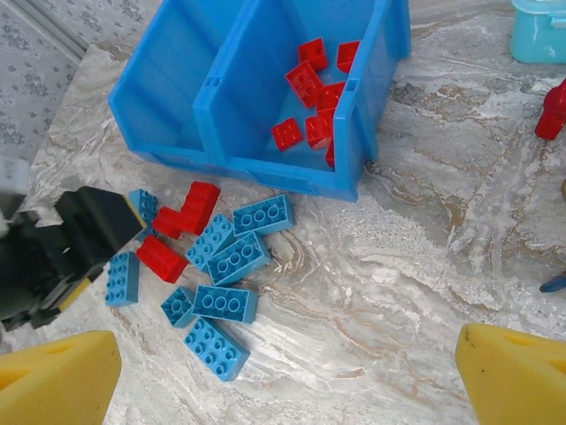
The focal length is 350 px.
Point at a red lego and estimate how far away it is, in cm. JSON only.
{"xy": [165, 263], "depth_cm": 40.4}
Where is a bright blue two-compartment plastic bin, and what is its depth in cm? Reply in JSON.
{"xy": [201, 93], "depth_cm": 34.5}
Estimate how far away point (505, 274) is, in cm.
28.3
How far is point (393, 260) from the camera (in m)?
0.323
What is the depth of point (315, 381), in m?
0.310
